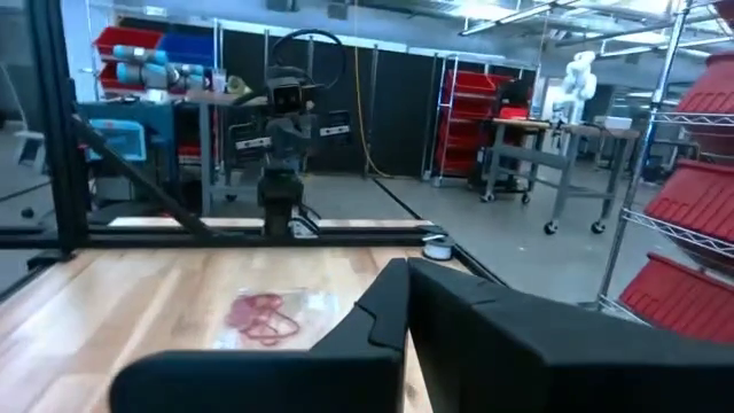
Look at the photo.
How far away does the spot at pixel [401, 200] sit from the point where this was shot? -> 4.1 metres
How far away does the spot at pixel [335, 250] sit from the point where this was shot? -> 0.8 metres
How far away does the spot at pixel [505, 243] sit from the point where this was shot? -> 3.1 metres
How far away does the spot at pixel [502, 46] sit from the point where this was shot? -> 5.2 metres
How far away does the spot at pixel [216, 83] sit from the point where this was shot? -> 2.6 metres
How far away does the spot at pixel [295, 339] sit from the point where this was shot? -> 0.5 metres
